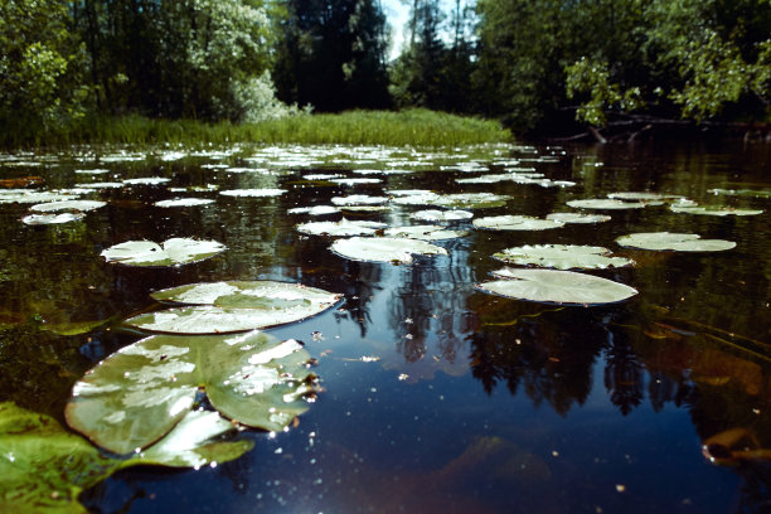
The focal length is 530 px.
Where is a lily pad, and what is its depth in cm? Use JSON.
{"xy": [178, 379], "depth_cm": 48.7}
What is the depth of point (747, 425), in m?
0.437
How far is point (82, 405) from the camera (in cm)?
45.2
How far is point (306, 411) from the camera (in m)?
0.456
